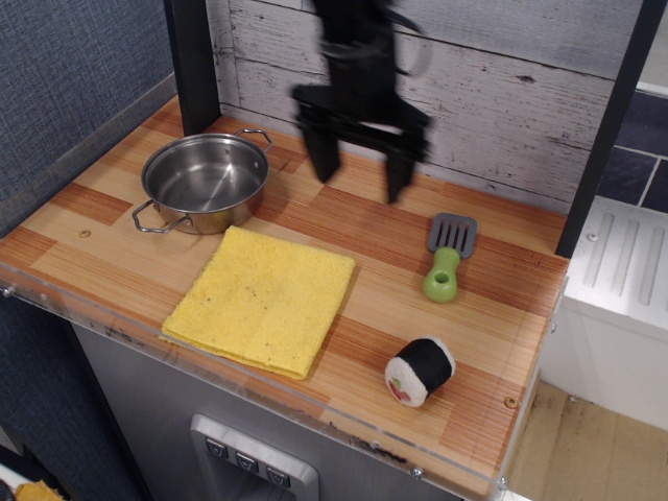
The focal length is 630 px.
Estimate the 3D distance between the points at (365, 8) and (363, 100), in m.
0.06
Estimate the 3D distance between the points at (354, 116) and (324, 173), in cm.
6.7
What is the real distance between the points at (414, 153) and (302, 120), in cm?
8.3
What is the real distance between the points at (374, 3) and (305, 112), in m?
0.10
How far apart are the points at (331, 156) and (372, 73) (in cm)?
8.7
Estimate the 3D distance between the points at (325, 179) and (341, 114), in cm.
6.7
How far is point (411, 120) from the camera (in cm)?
39.8
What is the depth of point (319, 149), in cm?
44.7
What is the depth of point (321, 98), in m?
0.43
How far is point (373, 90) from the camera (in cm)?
39.9
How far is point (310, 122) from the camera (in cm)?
43.4
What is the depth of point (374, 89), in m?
0.40
